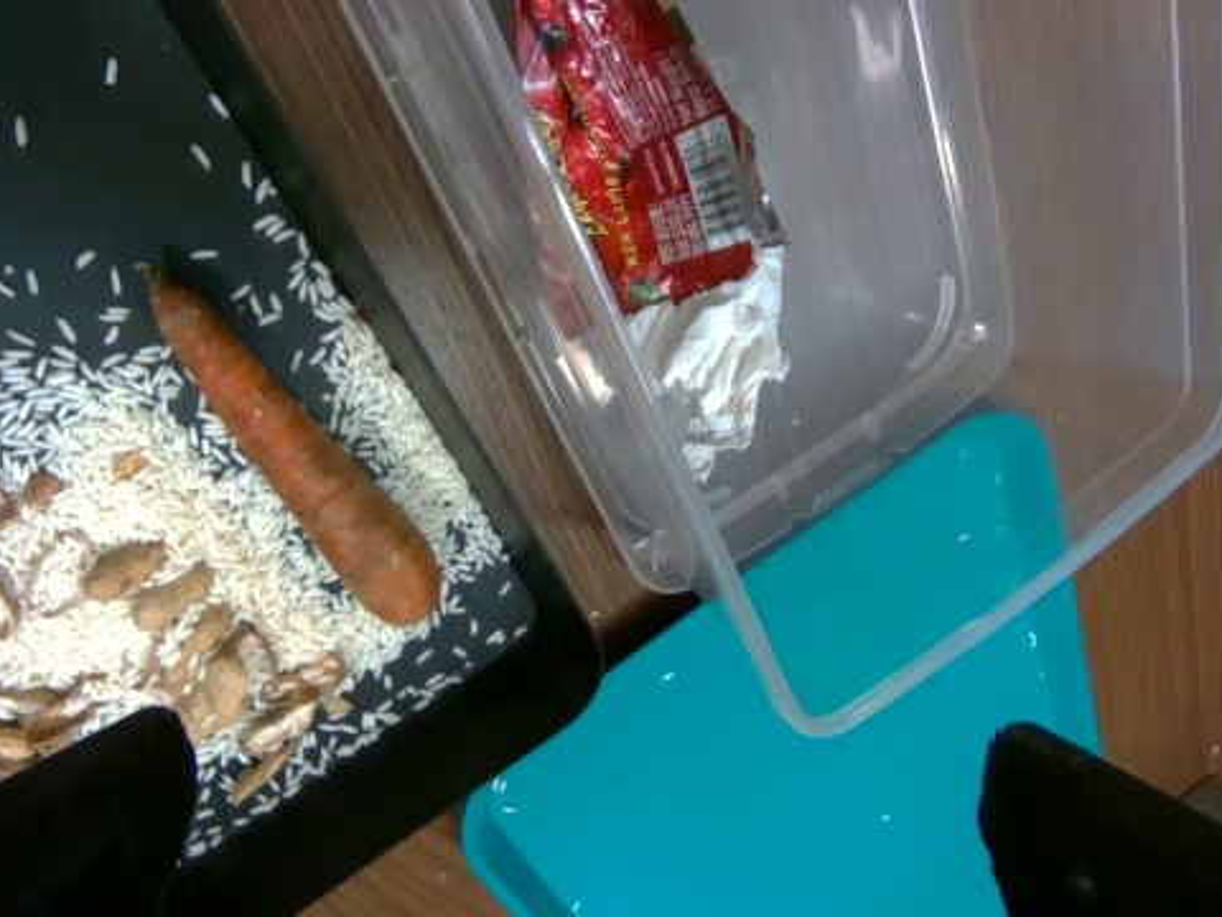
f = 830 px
Suppose the carrot and the red wrapper swapped positions. From the camera's view, which side of the carrot would the red wrapper sit on, right or left? -> Left.
Which side edge, left or right, would the carrot leave the frame through if it took the longest horizontal path out? -> Right.
Pulling a blind down over this picture from the top, which disappears first: the carrot or the red wrapper? -> The red wrapper.
In a Cartesian frame with y pointing up over the image, would subtracting the y of the carrot from the y of the red wrapper give a negative or positive number? -> Positive.
